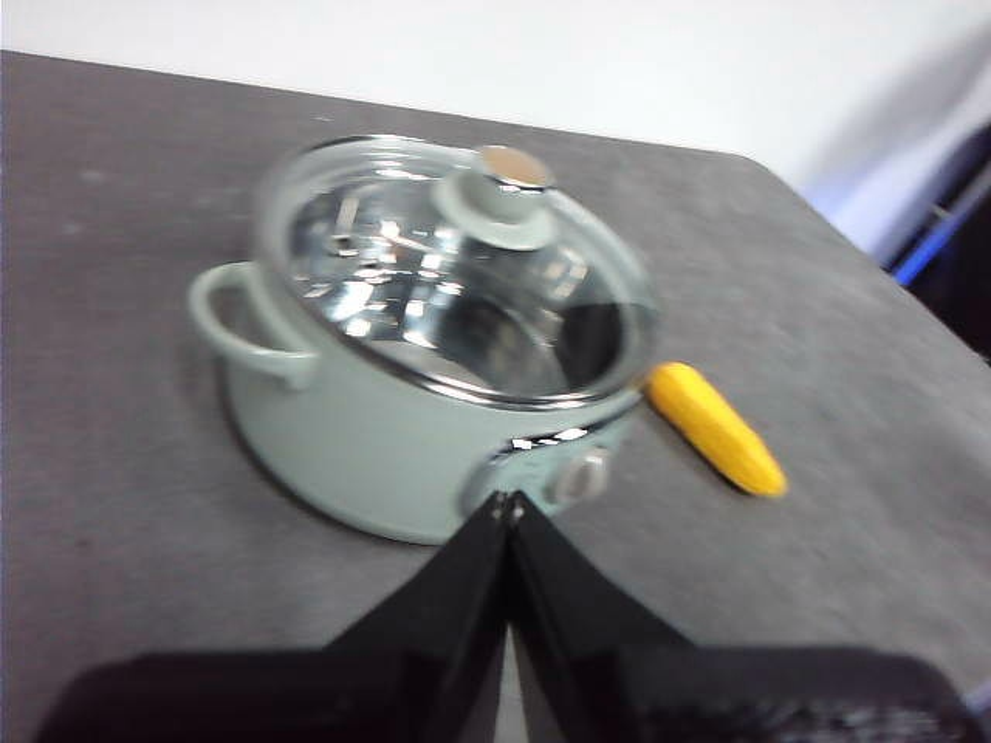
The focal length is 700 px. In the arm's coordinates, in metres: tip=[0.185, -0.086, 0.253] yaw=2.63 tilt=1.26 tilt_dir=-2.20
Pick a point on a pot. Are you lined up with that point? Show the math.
Pot: at (431, 347)
Where the gripper would land if it went straight down: below the image
Offset right in the image ≈ 0.020 m
Offset up in the image ≈ 0.335 m
Image right, in the arm's axes = (cos(yaw), sin(yaw)) = (cos(2.63), sin(2.63)) = (-0.872, 0.490)
Image up, in the arm's axes = (-sin(yaw), cos(yaw)) = (-0.490, -0.872)
Move = offset right * image right + offset up * image up = 0.020 * (-0.872, 0.490) + 0.335 * (-0.490, -0.872) = (-0.182, -0.282) m
Goal = tip + move = (0.185, -0.086) + (-0.182, -0.282) = (0.003, -0.368) m
Length of the move = sqrt((-0.182)^2 + (-0.282)^2) = 0.336 m
Lined up (within 0.02 m)? 0.336 >= 0.02, so no
